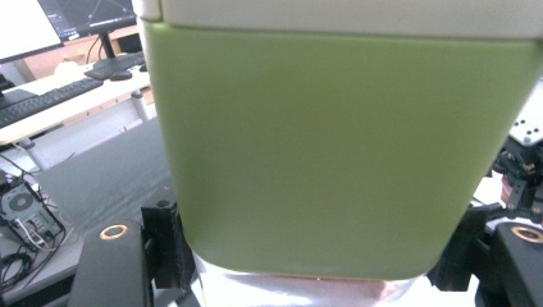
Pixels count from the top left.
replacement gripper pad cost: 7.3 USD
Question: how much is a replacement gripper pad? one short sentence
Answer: A replacement gripper pad costs 7.3 USD.

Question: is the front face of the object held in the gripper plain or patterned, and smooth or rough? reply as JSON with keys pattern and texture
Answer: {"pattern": "plain", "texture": "smooth"}

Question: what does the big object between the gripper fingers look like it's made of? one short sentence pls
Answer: It looks like smooth plastic.

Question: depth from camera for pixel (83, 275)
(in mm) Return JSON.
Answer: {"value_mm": 54}

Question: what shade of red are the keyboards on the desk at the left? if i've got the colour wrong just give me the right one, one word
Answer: Black

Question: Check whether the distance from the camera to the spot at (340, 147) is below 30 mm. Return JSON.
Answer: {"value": false}

